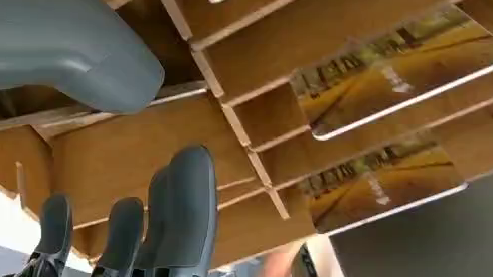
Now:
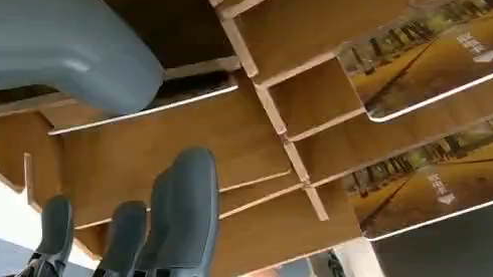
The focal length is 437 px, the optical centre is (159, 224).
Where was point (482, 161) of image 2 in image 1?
[411, 167]
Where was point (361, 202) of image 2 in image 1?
[315, 203]
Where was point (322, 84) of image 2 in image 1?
[280, 102]
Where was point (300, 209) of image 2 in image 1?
[261, 210]
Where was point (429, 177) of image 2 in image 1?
[370, 181]
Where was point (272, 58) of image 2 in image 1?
[234, 83]
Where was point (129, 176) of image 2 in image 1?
[112, 181]
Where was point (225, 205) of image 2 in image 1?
hidden
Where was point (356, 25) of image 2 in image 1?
[305, 55]
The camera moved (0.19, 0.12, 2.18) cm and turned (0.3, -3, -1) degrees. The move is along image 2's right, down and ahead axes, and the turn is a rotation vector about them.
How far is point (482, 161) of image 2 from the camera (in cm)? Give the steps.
In image 1: (411, 167)
Lens distortion: small
With the camera's turn undone = (411, 167) rotated by (-0.3, 3, 1) degrees = (443, 172)
Parallax in x = 443 - 482 = -39 px
Pixels from centre = 443 - 159 = 284 px
Depth = (focal length * move right - pixels from centre * move ahead) / parallax = (437 * 0.19 - 284 * 2.18) / (-39) = (83.03 - 619.12) / (-39) = -536.09 / (-39) = 13.7 cm
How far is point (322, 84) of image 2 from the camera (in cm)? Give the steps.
In image 1: (280, 102)
Lens distortion: small
With the camera's turn undone = (280, 102) rotated by (-0.3, 3, 1) degrees = (307, 105)
Parallax in y = 105 - 84 = 21 px
Pixels from centre = 105 - 224 = -119 px
Depth = (focal length * move down - pixels from centre * move ahead) / parallax = (437 * 0.12 - (-119) * 2.18) / 21 = (52.44 - (-259.42)) / 21 = 311.86 / 21 = 14.9 cm
